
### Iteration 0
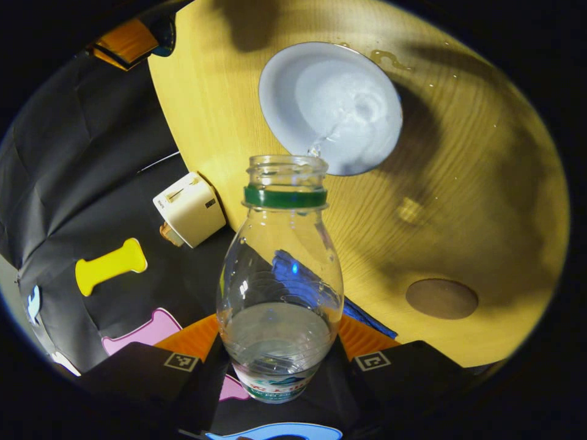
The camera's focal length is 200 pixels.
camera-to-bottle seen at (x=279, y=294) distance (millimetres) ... 71
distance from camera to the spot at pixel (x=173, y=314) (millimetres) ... 399

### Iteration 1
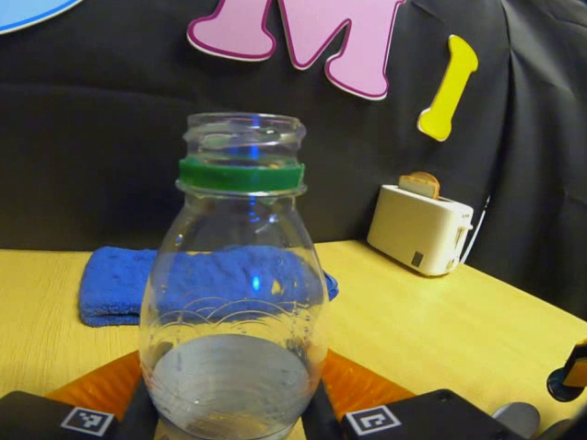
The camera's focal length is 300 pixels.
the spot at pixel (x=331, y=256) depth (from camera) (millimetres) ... 511
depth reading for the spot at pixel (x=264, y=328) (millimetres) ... 71
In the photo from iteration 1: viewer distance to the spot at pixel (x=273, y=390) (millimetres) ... 71
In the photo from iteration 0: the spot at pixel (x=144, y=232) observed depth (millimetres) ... 469
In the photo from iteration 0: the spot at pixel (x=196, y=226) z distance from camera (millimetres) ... 483
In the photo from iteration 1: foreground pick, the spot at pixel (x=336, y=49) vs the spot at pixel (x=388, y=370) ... spot at pixel (x=388, y=370)
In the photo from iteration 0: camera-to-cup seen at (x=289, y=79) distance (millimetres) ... 78
